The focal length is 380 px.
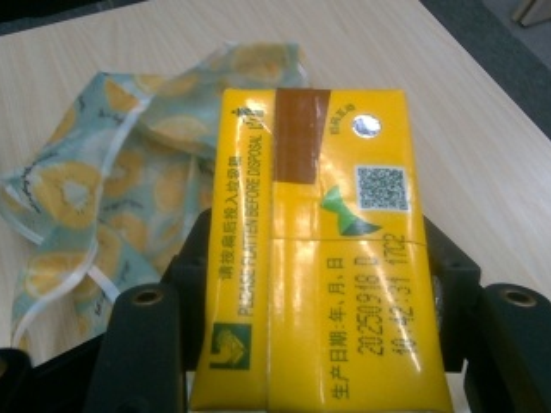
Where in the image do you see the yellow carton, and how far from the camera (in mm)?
(314,258), 74 mm

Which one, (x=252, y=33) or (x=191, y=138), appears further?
(x=252, y=33)

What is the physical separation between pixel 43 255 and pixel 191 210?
0.336 ft

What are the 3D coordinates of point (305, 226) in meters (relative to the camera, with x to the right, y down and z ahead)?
(0.006, 0.004, 0.077)

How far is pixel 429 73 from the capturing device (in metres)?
0.404

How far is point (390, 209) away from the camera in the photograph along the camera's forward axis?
0.253 feet

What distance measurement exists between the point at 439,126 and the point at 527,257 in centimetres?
14.3

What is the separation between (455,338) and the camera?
0.246ft

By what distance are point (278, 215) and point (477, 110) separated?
38.3 centimetres

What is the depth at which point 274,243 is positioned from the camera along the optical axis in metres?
0.076

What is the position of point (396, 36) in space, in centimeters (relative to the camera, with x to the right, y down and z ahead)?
(13.8, -19.4, 42.6)

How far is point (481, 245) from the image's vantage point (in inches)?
12.47

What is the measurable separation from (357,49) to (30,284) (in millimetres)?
377

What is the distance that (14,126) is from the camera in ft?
1.090

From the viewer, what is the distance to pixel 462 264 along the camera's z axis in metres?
0.075

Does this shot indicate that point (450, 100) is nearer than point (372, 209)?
No

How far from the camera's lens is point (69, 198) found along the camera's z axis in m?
0.248

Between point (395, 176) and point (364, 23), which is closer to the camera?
point (395, 176)
